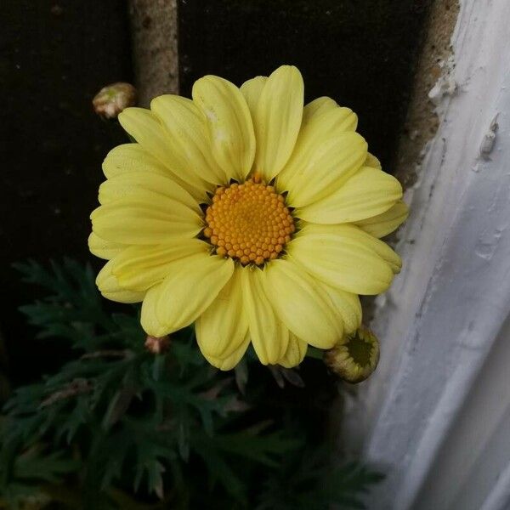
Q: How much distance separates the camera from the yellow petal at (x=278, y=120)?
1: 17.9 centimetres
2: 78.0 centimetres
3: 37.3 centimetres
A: 1
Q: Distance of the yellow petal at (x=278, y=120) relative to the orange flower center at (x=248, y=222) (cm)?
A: 2.1 centimetres.
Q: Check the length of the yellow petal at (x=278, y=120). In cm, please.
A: 2.2 centimetres.
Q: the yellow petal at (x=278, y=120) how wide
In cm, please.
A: 0.9 centimetres.
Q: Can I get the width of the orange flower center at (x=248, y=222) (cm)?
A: 1.7 centimetres.
